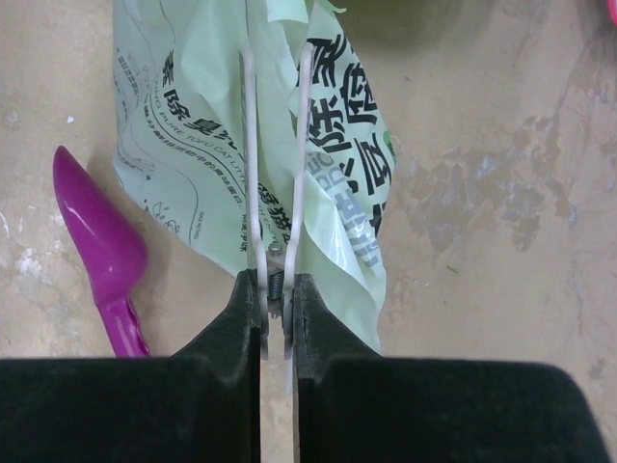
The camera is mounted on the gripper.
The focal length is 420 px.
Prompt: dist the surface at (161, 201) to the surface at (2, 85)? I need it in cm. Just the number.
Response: 23.9

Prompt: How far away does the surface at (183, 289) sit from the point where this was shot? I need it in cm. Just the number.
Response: 35.4

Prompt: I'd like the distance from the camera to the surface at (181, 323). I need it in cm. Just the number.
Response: 35.6

